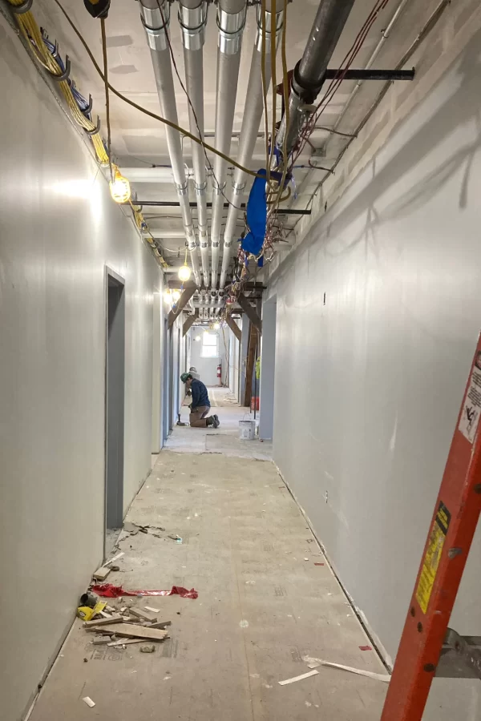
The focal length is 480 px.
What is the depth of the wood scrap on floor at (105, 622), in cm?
251.6
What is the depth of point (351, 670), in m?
2.22
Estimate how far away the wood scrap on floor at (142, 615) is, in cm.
262.5
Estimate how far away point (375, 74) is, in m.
2.05
